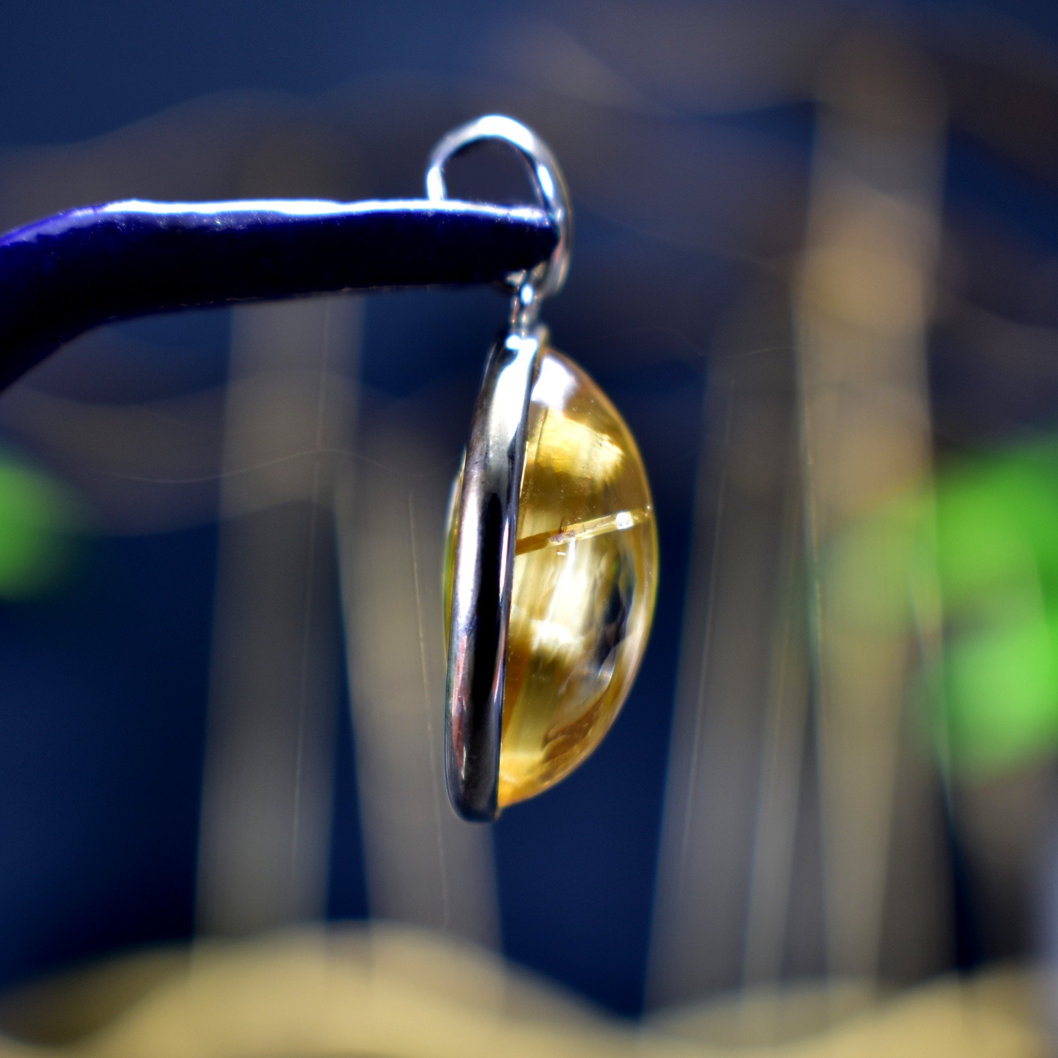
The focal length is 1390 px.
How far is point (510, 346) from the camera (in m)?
0.058
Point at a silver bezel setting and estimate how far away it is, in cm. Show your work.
Pixel: (495, 484)
Endpoints: (468, 818), (521, 125)
Size in pixels = √((521 − 468)² + (818 − 125)²) = 695 px
Physical size ≈ 2.7 cm
Depth = focal length × physical size / size in pixels = 1390 × 2.7 / 695 = 5.4 cm
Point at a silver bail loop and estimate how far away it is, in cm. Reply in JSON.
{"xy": [545, 194], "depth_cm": 5.9}
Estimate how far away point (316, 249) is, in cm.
4.9
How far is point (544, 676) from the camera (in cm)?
5.9
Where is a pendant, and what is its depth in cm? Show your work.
Pixel: (537, 545)
Endpoints: (532, 793), (537, 137)
Size in pixels = √((537 − 532)² + (793 − 137)²) = 656 px
Physical size ≈ 2.8 cm
Depth = focal length × physical size / size in pixels = 1390 × 2.8 / 656 = 5.9 cm
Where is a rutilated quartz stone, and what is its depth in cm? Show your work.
Pixel: (571, 580)
Endpoints: (552, 783), (587, 376)
Size in pixels = √((587 − 552)² + (783 − 376)²) = 409 px
Physical size ≈ 1.8 cm
Depth = focal length × physical size / size in pixels = 1390 × 1.8 / 409 = 6.1 cm
